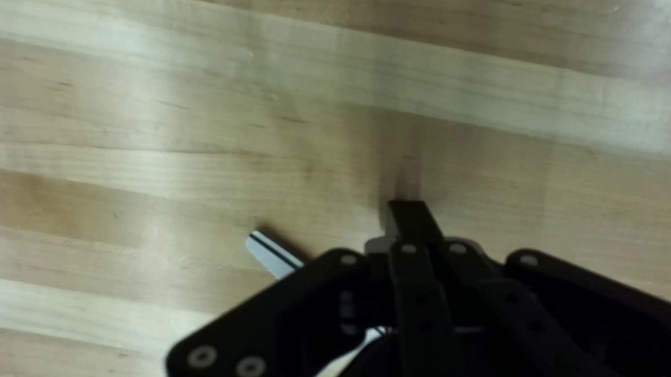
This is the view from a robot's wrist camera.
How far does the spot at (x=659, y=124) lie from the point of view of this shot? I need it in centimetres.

About 16.5 centimetres.

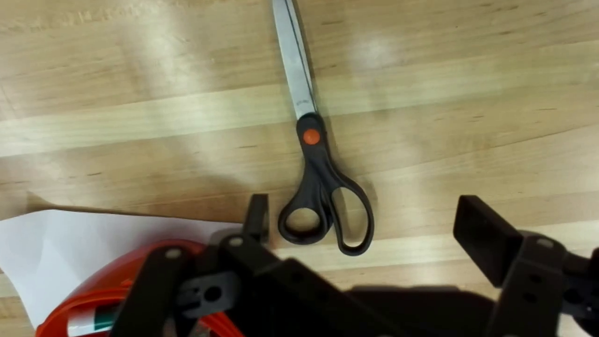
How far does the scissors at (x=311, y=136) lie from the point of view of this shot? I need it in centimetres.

About 22.4 centimetres.

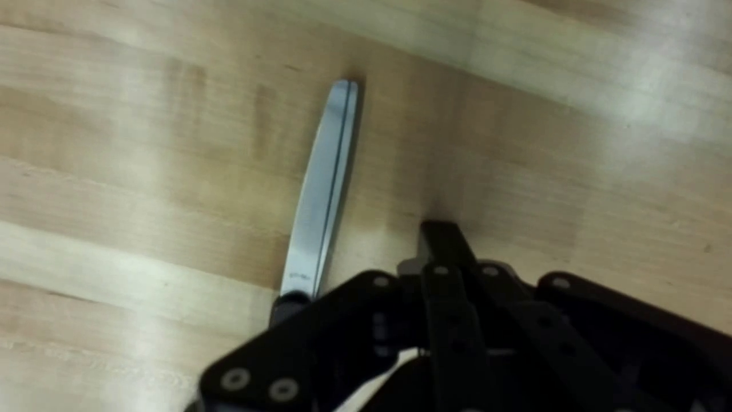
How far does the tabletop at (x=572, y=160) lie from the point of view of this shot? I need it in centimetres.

About 16.0 centimetres.

